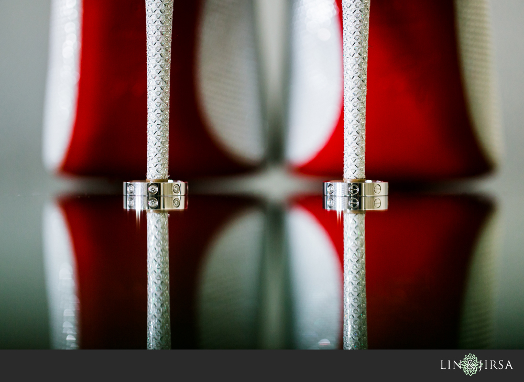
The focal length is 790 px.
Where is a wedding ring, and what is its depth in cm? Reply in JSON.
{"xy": [355, 188], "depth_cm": 25.4}
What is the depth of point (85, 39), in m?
0.330
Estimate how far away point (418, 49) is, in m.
0.331
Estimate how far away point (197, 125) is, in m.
0.342
